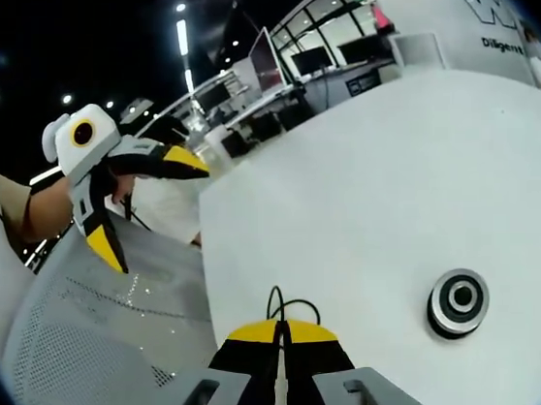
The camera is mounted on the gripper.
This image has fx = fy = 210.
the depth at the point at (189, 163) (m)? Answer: 0.167 m.
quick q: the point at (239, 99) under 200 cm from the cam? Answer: Nope.
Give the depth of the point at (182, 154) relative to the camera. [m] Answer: 0.173 m.
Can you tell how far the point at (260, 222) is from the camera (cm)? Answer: 27.2 cm.
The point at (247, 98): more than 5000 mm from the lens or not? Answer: Nope.
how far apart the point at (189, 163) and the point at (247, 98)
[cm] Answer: 470.0 cm.
